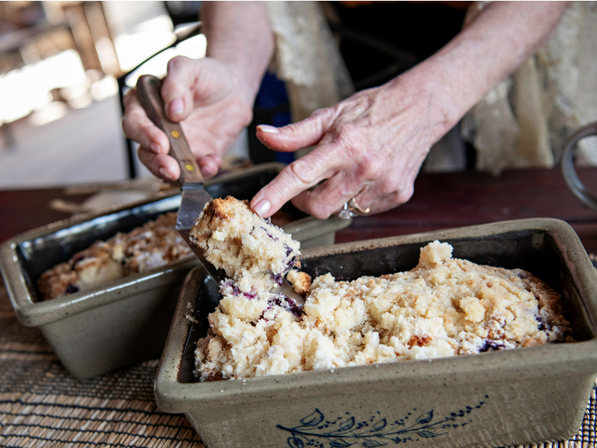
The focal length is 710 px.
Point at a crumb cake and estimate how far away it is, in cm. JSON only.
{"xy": [381, 320], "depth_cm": 37.7}
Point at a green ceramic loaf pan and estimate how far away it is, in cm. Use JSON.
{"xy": [403, 387], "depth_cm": 33.1}
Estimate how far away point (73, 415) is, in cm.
44.9
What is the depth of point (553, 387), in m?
0.335
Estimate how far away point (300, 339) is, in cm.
37.0
